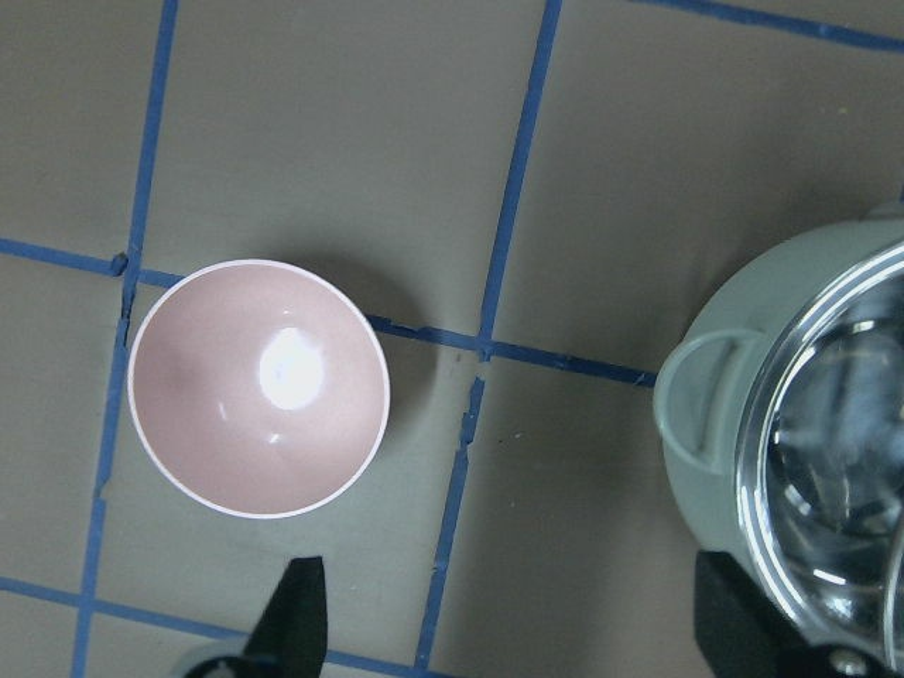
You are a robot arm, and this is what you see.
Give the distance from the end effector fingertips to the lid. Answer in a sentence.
The separation between the fingertips and the lid measures 0.289 meters.
